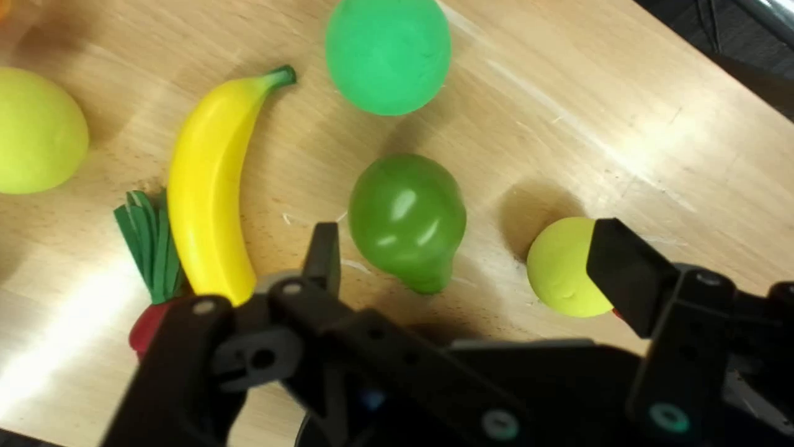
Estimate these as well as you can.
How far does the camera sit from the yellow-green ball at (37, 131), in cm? Approximately 20 cm.
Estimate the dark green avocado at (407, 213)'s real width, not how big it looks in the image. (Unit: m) That'd be about 0.06 m.
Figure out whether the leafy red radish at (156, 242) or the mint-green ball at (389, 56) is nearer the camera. Pretty sure it's the mint-green ball.
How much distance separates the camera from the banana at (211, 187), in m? About 0.24 m from the camera.
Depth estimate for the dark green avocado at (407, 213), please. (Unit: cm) About 22 cm from the camera.
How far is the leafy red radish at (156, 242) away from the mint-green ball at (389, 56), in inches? Roughly 7 in.
